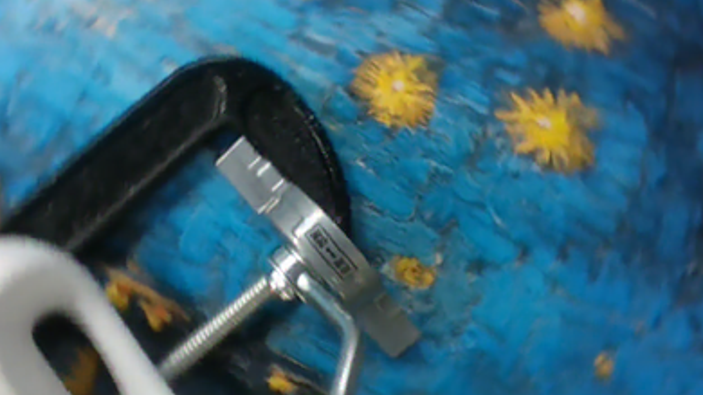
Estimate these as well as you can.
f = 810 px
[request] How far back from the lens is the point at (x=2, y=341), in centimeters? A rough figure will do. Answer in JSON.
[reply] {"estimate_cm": 35}
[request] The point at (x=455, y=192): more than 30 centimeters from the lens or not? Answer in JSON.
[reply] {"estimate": true}
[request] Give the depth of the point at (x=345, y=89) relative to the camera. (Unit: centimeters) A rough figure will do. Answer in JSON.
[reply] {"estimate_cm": 48}
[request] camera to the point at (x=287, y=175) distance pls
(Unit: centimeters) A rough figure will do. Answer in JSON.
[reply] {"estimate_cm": 45}
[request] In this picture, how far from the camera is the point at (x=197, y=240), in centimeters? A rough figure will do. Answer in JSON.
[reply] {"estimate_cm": 46}
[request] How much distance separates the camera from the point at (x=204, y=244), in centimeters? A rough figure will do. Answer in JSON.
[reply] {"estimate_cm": 46}
